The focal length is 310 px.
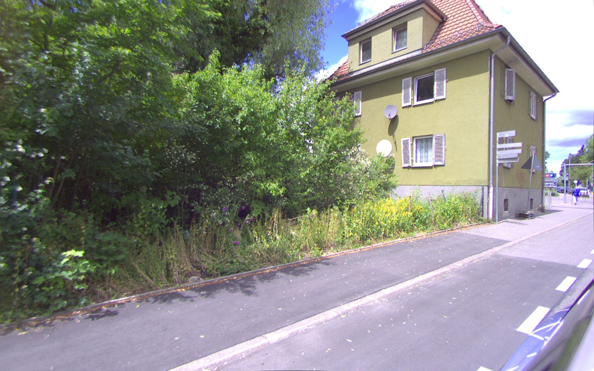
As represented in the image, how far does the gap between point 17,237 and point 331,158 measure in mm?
6953

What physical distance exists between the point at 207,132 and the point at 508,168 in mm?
13069

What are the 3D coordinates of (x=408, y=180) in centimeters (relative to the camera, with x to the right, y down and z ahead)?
(538, -7, 1430)

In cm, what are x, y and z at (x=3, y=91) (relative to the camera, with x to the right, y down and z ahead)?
(-308, -93, 327)

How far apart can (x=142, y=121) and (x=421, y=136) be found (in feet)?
40.6

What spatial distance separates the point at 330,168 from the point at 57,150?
636 centimetres

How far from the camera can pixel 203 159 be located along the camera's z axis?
7.05m

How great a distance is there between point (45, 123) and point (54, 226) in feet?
3.81

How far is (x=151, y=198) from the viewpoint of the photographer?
18.7ft

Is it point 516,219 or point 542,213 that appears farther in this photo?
point 542,213

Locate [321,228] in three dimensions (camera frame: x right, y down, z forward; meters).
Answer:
(0.61, 0.96, 6.63)

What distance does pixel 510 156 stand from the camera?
13216mm

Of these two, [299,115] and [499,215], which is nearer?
[299,115]

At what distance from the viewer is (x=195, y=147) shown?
20.6 ft

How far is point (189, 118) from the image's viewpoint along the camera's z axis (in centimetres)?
507

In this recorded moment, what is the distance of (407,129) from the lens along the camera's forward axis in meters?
14.4

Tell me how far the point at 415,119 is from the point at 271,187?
10514 mm

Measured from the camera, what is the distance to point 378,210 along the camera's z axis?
26.7 ft

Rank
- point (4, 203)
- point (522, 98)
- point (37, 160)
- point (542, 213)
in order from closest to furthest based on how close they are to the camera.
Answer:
1. point (4, 203)
2. point (37, 160)
3. point (522, 98)
4. point (542, 213)

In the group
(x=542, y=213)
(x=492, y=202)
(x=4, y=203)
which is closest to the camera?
(x=4, y=203)

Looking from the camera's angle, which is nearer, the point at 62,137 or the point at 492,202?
the point at 62,137

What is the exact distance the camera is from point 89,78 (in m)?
3.41

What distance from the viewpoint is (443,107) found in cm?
1315
